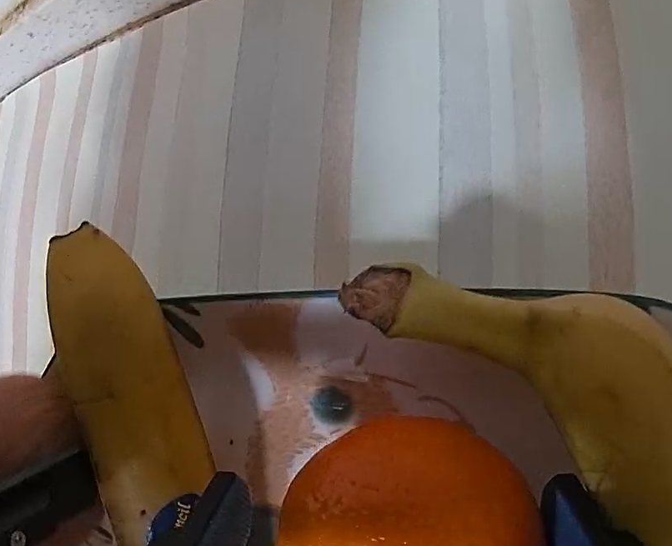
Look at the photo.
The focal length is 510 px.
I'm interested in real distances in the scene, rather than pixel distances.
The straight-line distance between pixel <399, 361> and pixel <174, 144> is 12.8 centimeters.
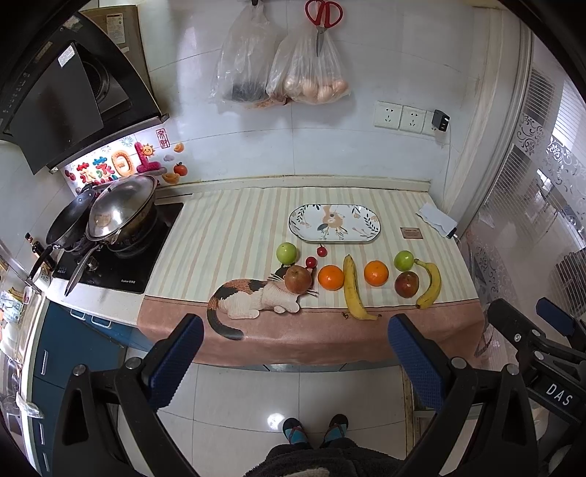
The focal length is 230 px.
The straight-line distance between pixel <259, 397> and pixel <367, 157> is 125.2 centimeters.
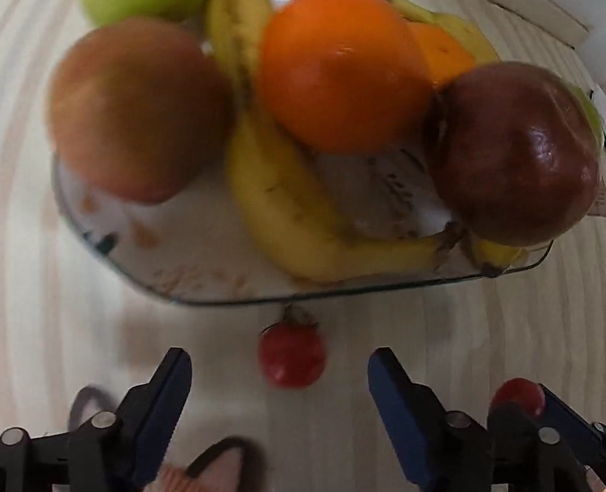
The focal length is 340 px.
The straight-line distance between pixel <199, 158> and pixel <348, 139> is 4.7 centimeters.
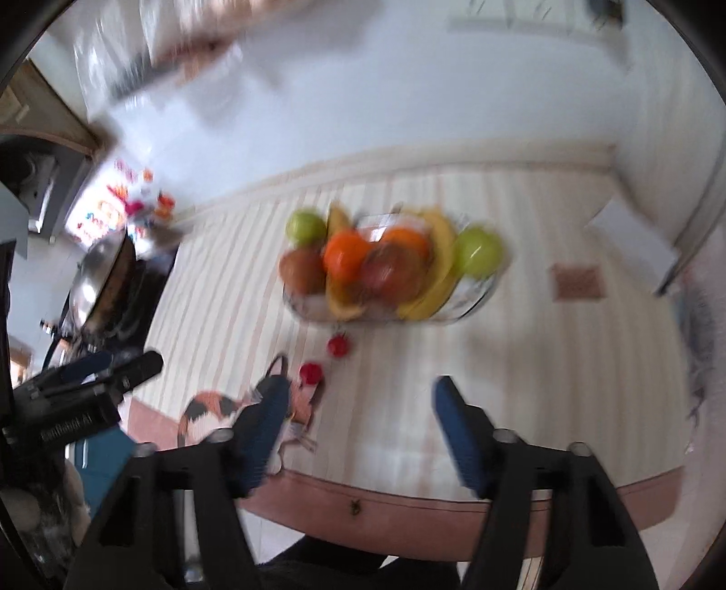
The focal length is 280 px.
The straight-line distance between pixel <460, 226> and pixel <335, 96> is 27.4 centimeters.
